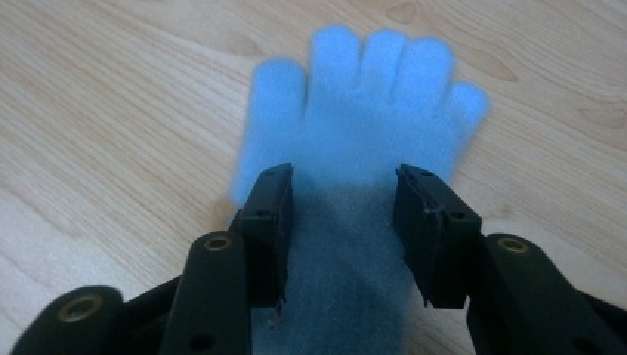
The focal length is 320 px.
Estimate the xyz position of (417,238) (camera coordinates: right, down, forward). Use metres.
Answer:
(0.026, 0.016, 0.081)

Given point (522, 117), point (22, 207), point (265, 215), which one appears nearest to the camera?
point (265, 215)

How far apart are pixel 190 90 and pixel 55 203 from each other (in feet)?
0.199

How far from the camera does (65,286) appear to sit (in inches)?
3.96

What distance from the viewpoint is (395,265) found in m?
0.091

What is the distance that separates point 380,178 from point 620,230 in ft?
0.326

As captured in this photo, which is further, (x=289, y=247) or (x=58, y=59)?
(x=58, y=59)

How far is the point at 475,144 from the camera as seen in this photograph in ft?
0.418

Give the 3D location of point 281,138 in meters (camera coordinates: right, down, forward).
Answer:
(-0.010, -0.012, 0.099)

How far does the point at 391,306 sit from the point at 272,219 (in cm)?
4.2

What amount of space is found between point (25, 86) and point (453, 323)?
176 mm

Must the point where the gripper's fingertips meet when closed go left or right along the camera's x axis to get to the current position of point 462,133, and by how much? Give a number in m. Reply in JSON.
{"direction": "right", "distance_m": 0.042}

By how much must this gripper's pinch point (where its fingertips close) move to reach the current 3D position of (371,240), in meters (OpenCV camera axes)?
(0.008, 0.012, -0.020)

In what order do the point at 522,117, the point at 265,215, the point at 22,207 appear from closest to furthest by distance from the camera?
the point at 265,215 < the point at 22,207 < the point at 522,117

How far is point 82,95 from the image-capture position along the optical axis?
0.400 feet

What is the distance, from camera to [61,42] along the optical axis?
129mm

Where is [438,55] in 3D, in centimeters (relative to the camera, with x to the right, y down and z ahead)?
(4.3, -4.2, 11.0)

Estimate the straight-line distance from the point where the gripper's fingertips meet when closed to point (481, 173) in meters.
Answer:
0.058

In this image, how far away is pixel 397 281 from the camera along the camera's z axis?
89 millimetres

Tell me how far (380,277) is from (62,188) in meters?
0.110

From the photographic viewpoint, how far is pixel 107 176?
4.44 inches

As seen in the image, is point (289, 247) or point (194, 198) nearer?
point (289, 247)

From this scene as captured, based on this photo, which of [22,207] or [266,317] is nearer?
[266,317]

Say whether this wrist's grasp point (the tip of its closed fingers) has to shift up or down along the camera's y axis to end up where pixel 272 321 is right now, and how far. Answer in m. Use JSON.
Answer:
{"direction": "down", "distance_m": 0.031}

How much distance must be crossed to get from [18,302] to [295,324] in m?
0.087

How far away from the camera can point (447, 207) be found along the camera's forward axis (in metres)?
0.073

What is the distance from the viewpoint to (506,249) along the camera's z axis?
67mm
